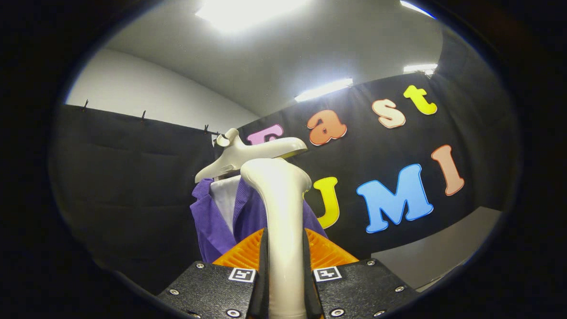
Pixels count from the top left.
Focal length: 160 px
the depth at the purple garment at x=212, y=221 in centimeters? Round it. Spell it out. thirty-three centimetres
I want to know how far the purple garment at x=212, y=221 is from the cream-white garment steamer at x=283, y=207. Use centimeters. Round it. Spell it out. twenty-nine centimetres
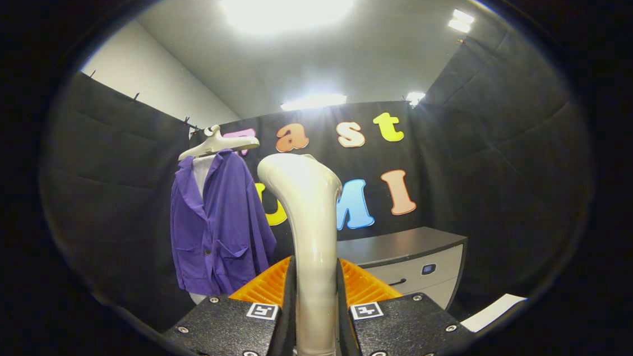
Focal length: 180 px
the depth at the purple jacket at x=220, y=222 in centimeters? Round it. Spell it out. fifty centimetres
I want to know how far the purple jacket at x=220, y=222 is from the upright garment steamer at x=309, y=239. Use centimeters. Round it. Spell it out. forty-eight centimetres
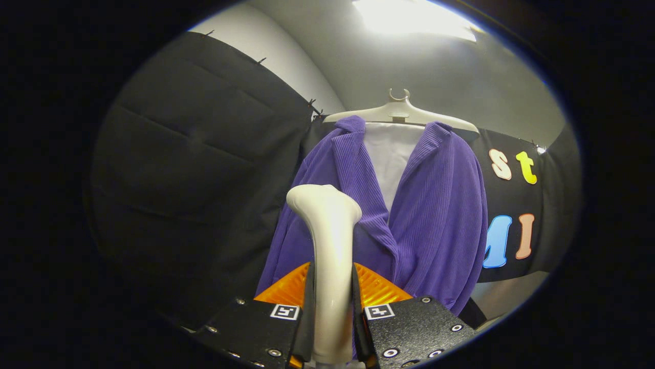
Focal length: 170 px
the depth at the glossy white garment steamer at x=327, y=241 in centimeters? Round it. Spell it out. thirteen centimetres
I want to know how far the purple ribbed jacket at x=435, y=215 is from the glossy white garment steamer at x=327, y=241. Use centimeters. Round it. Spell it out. seventeen centimetres
